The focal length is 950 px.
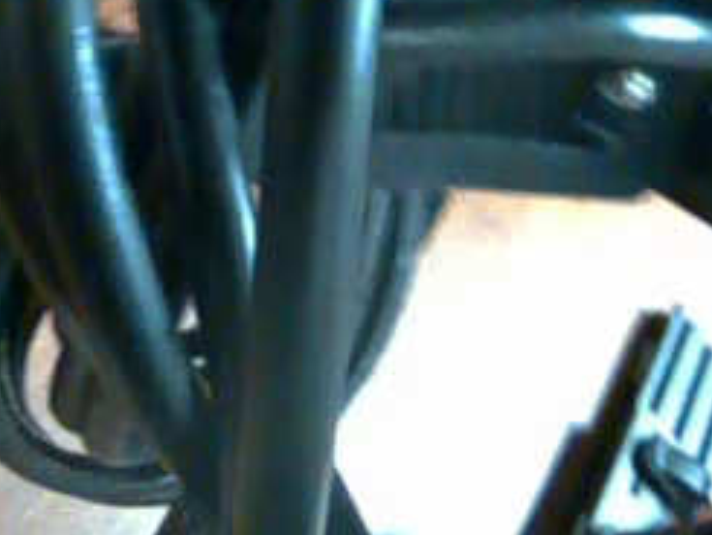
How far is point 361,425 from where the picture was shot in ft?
1.402

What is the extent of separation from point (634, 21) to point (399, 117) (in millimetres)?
35

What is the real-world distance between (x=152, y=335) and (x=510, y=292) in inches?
17.60

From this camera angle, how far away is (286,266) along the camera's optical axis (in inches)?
2.82

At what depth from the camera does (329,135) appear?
6.9 centimetres

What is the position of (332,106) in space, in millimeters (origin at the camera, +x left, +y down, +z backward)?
(2, -12, -69)

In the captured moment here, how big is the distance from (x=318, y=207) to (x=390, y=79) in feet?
0.187

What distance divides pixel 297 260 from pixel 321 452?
16 millimetres

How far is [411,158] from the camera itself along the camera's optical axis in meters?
0.133

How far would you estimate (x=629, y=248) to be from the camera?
60.5 centimetres

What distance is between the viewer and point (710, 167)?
0.507ft

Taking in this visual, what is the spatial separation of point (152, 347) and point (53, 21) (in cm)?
3.0

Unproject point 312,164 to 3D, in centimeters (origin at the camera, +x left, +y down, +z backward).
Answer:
(0.3, -0.8, -6.9)

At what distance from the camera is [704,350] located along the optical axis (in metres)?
0.578

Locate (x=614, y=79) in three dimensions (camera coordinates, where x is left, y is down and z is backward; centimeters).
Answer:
(-3.8, -2.8, -14.0)

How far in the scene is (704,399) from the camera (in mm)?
555

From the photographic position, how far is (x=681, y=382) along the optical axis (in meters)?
0.548
